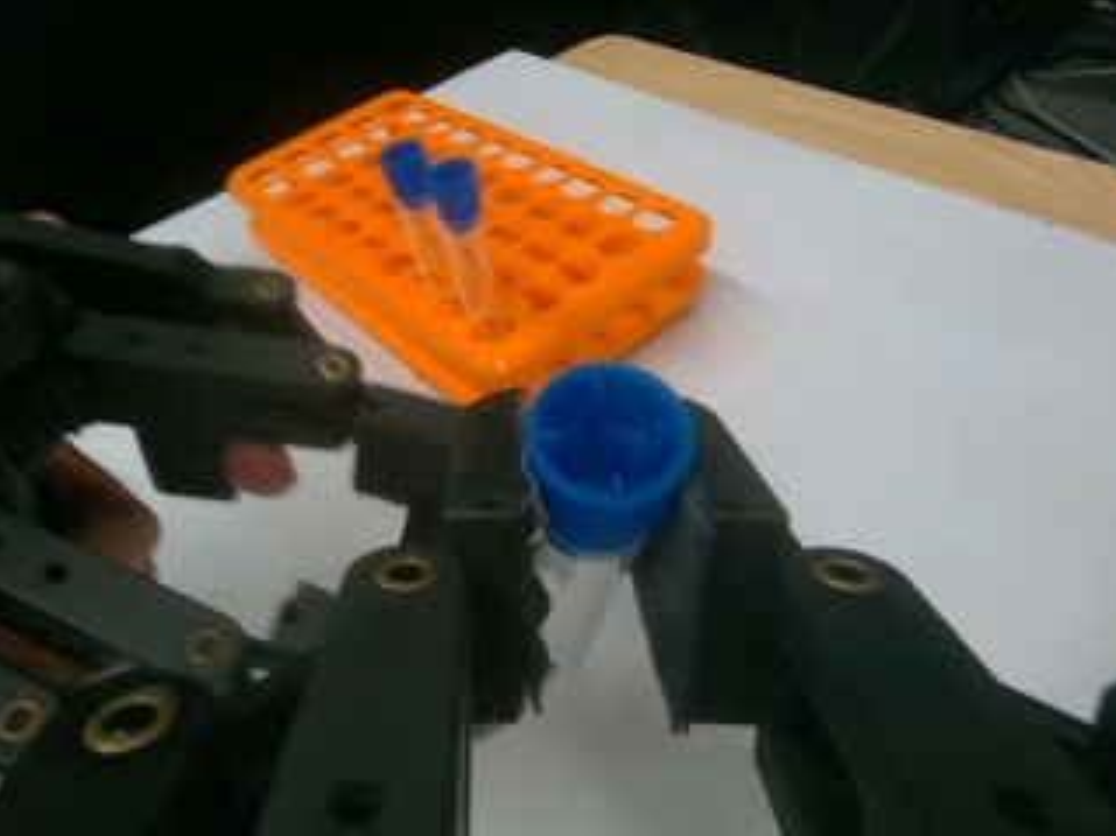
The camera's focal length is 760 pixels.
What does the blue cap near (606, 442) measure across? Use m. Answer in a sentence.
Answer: I'd estimate 0.018 m.
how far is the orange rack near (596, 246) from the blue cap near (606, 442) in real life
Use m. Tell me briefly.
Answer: approx 0.235 m
